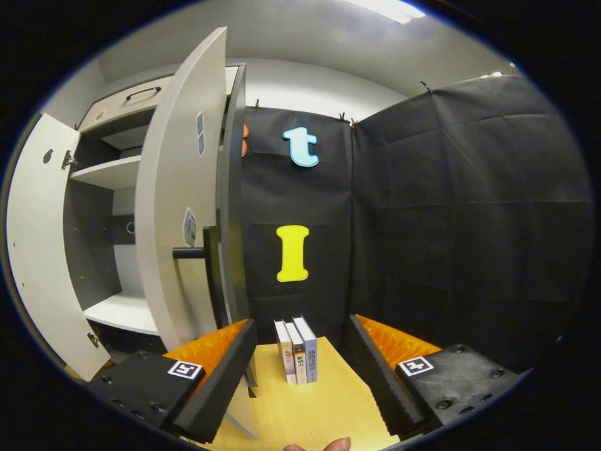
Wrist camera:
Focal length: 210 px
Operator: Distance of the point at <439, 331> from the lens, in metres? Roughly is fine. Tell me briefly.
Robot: The point at <439, 331> lies at roughly 0.59 metres from the camera.
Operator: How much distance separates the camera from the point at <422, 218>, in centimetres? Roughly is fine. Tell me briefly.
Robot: The point at <422, 218> has a depth from the camera of 75 centimetres.
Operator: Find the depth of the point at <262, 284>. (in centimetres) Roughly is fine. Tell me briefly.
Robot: The point at <262, 284> has a depth from the camera of 99 centimetres.
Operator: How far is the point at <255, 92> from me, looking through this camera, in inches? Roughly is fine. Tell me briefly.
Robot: Along the camera's viewing axis, the point at <255, 92> is 41 inches out.
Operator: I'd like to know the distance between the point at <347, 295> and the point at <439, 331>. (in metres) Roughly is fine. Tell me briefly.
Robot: Between the point at <347, 295> and the point at <439, 331>, the distance is 0.61 metres.
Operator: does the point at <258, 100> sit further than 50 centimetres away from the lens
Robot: yes
